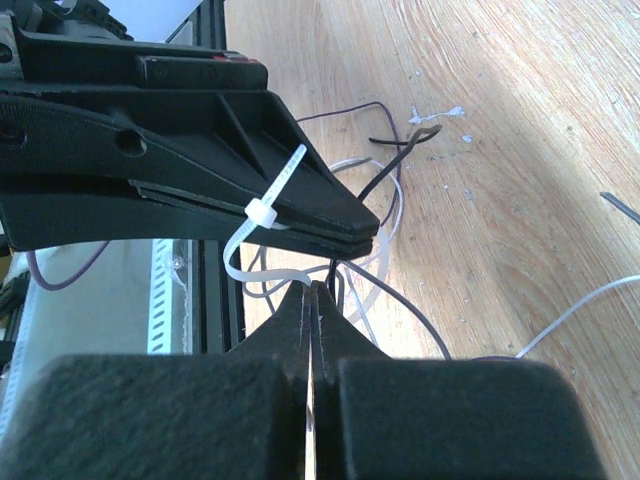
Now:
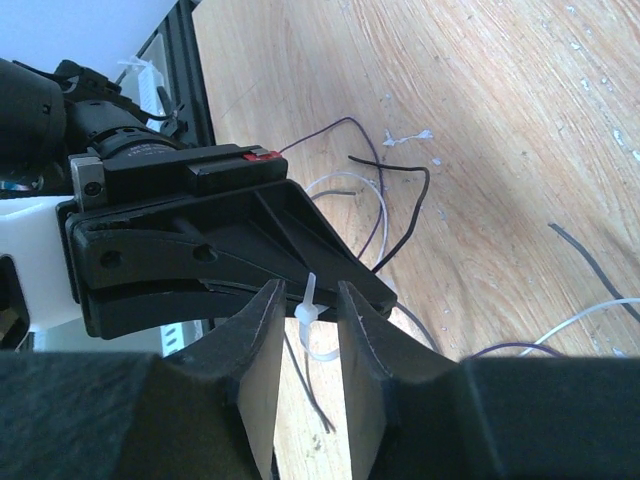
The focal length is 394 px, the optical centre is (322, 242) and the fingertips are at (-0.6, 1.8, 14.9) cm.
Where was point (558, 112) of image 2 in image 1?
[612, 84]
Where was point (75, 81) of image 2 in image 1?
[73, 6]
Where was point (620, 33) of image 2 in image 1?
out of view
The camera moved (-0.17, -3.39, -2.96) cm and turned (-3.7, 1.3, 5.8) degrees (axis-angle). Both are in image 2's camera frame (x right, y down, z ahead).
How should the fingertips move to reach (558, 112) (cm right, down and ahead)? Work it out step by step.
Match in image 1: (612, 84)
Lens distortion: small
With the camera's turn undone = (612, 84) rotated by (3.7, -1.3, -5.8) degrees = (588, 28)
Shift in y = 28 - 112 = -84 px
Pixels from centre = 28 - 242 = -214 px
Depth = (focal length · move down - pixels from centre · move ahead) / shift = (394 · (-3.39) - (-214) · (-2.96)) / (-84) = (-1335.66 - 633.44) / (-84) = -1969.1 / (-84) = 23.4 cm
Right of the camera ≈ 14.2 cm
Down from the camera ≈ -7.9 cm
Offset = (right, down, depth) - fingertips = (14.2, -7.9, 23.4) - (-0.6, 1.8, 14.9) = (14.8, -9.7, 8.5) cm
Between the fingers? no
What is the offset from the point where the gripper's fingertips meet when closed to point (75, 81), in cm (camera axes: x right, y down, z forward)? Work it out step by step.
Match in image 1: (73, 6)
Lens distortion: small
With the camera's turn undone = (73, 6) rotated by (3.7, -1.3, -5.8) degrees = (24, -5)
Shift in y = -5 - 81 = -86 px
Pixels from centre = -5 - 242 = -247 px
Depth = (focal length · move down - pixels from centre · move ahead) / shift = (394 · (-3.39) - (-247) · (-2.96)) / (-86) = (-1335.66 - 731.12) / (-86) = -2066.78 / (-86) = 24.0 cm
Right of the camera ≈ -15.2 cm
Down from the camera ≈ -10.0 cm
Offset = (right, down, depth) - fingertips = (-15.2, -10.0, 24.0) - (-0.6, 1.8, 14.9) = (-14.6, -11.8, 9.1) cm
Between the fingers? no
